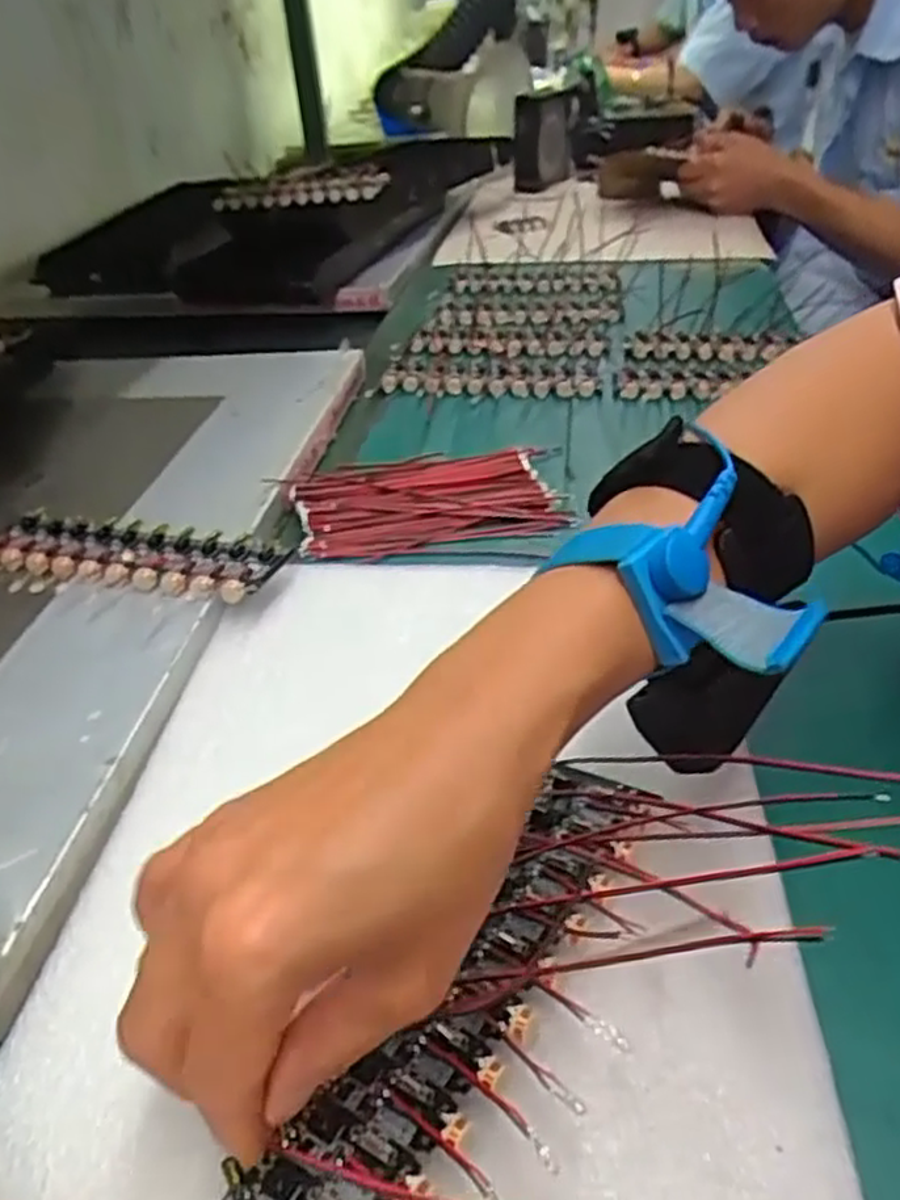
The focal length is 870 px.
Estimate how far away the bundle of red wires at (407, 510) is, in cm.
48.8
